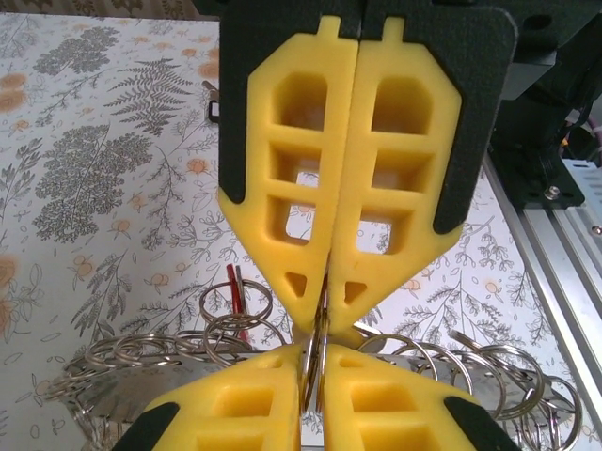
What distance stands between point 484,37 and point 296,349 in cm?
7.3

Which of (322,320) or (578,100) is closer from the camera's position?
(322,320)

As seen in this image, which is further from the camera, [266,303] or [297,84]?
[266,303]

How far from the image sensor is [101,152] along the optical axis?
14.73 inches

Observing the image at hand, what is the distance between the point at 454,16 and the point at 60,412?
11.56 inches

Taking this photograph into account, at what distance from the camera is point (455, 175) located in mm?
68

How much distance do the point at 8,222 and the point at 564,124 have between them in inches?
22.12

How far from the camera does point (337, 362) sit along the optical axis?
0.079m

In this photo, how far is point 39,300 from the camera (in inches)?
10.88

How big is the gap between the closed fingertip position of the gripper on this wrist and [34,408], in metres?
0.239

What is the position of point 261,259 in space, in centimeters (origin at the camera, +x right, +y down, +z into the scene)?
(-0.9, 0.7, 8.1)

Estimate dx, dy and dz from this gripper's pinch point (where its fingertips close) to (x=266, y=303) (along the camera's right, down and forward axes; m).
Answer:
(-0.031, 0.026, 0.190)

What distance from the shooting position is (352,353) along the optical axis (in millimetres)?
83

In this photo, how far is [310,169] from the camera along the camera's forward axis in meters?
0.084

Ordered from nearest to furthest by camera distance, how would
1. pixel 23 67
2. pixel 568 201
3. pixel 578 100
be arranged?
pixel 578 100 < pixel 568 201 < pixel 23 67

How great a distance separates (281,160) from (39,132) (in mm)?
425

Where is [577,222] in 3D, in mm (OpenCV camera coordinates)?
(263, -4, 349)

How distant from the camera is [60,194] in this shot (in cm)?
33.8

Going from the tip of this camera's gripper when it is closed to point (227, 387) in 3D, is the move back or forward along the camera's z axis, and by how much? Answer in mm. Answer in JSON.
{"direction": "back", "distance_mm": 22}

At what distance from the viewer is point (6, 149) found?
0.370 m

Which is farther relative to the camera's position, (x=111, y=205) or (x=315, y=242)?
(x=111, y=205)

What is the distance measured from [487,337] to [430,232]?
24.7 centimetres

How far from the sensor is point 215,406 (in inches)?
2.68

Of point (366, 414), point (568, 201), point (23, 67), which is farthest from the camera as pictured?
point (23, 67)

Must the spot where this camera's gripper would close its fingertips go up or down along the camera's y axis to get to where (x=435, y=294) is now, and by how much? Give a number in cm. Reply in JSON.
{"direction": "down", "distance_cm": 2.1}

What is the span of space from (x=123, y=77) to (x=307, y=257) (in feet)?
1.574

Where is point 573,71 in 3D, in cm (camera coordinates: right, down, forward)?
(22.4, -12.9, 30.2)
